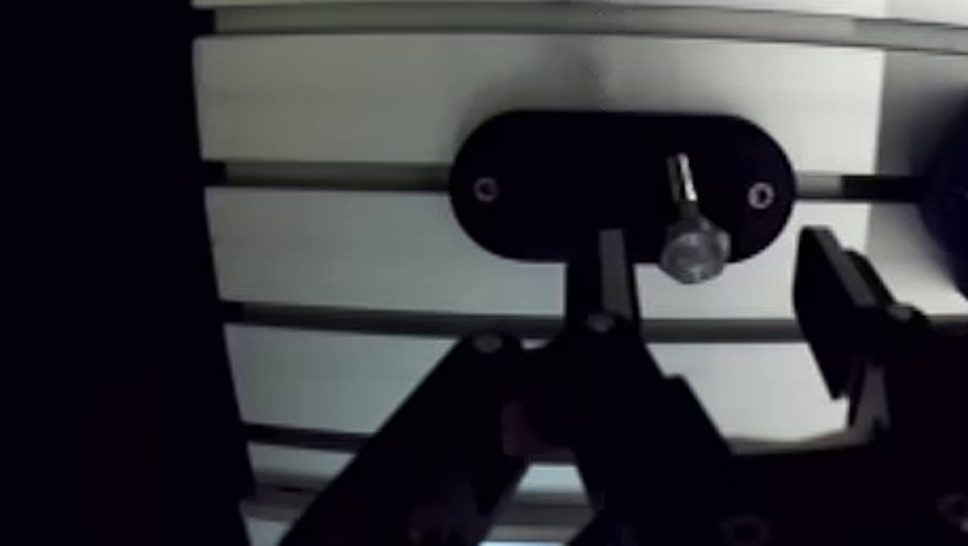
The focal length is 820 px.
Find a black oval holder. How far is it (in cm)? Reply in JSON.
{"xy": [556, 172], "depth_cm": 23.6}
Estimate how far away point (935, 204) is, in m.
0.242
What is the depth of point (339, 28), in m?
0.241
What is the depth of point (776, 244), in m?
0.254
